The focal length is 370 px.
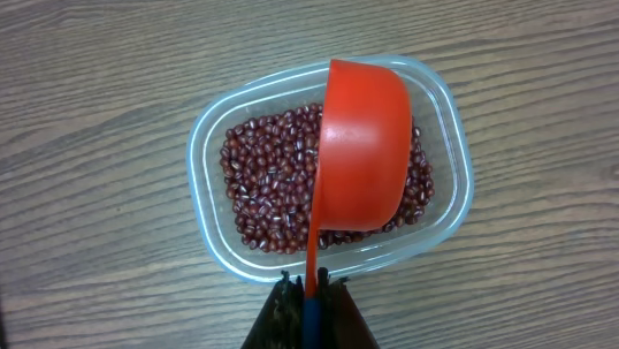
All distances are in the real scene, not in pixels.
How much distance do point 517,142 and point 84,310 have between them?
0.35m

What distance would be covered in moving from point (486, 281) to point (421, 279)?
0.162 feet

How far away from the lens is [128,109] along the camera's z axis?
290 millimetres

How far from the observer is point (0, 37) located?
0.29m

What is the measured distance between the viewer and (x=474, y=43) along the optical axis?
0.29 m

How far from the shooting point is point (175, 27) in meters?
0.29

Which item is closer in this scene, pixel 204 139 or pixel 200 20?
pixel 204 139

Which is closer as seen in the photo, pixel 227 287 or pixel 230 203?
pixel 230 203

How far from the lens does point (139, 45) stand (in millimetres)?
293

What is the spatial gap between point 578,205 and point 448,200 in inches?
5.59

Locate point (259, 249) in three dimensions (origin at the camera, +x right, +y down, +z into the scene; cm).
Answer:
(-3.1, 4.6, 23.3)

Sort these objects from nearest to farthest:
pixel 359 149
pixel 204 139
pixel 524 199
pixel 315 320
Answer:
pixel 315 320 → pixel 359 149 → pixel 204 139 → pixel 524 199

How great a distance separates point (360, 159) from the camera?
0.11 m

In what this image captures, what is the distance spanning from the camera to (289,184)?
23.5cm

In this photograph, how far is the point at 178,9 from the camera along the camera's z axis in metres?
0.29

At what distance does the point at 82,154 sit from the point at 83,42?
0.292 ft

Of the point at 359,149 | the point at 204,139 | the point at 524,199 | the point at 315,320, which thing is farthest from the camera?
the point at 524,199

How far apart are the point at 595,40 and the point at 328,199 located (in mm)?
305

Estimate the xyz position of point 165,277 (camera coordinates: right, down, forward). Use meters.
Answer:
(-0.108, 0.077, 0.284)

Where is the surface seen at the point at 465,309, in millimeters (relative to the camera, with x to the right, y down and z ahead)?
(118, 102, 279)

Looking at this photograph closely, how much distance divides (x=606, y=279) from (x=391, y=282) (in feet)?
0.55

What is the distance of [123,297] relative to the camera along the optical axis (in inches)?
11.18
